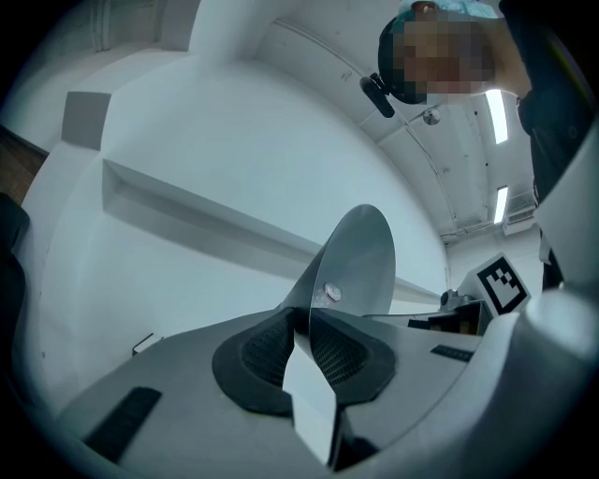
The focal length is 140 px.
As for point (211, 187) and point (402, 305), the farther away is point (402, 305).
Going straight from point (183, 264) to point (420, 168) covers 2684mm.
In this image, the depth of point (396, 231) is roughly 1081mm.
Looking at point (420, 168) and point (230, 246), the one further back is point (420, 168).
The camera sees point (178, 314) at a depth of 383mm.
The range from the camera to point (183, 264) is 441mm.
